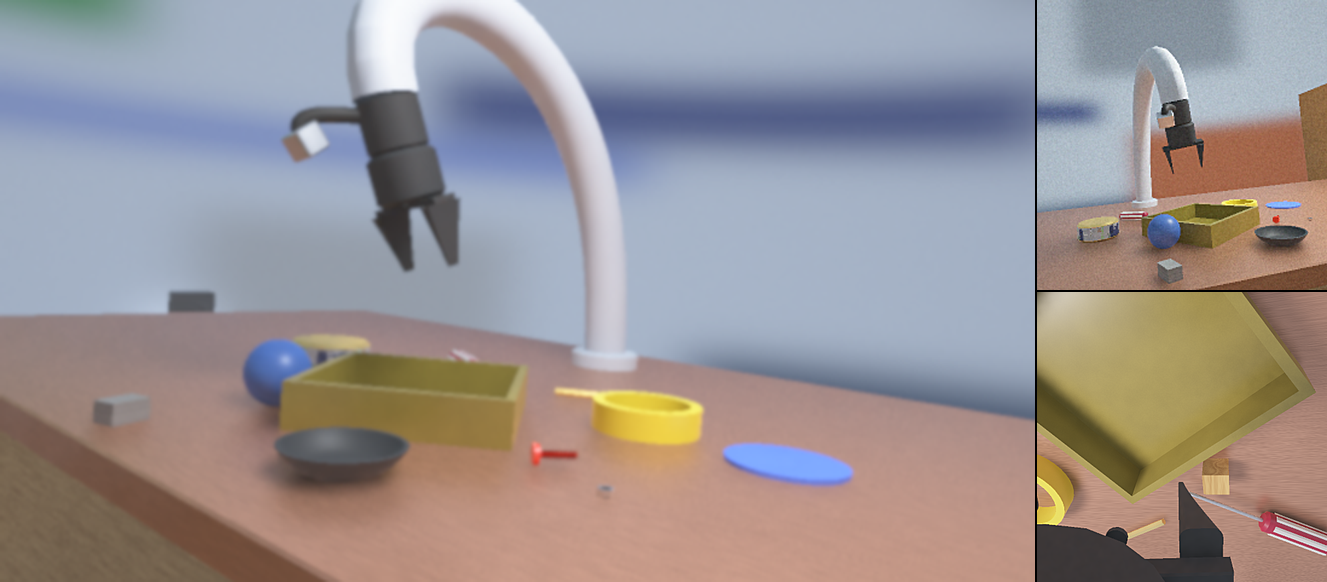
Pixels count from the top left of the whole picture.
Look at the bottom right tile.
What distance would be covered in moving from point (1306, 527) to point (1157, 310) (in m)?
0.245

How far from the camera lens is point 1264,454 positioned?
26.2 centimetres

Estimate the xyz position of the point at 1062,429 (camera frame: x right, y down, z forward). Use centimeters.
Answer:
(-9.7, -0.6, 23.8)

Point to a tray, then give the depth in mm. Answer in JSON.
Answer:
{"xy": [1131, 367], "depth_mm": 225}

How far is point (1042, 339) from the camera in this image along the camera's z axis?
0.219 meters

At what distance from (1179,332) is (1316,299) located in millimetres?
89

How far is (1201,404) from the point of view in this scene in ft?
0.776

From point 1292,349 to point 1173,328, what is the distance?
8.5 cm

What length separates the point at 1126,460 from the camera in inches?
10.91

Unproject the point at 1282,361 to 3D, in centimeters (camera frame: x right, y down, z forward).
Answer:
(6.0, -4.4, 17.5)

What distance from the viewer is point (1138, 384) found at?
232 mm

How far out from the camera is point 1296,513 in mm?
300

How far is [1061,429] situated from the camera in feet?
0.777

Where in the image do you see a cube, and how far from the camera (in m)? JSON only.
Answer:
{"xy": [1215, 476], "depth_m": 0.253}

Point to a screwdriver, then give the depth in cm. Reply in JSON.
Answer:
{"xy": [1286, 529], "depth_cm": 28.8}

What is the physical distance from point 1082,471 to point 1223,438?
0.530 ft

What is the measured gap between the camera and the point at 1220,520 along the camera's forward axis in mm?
321
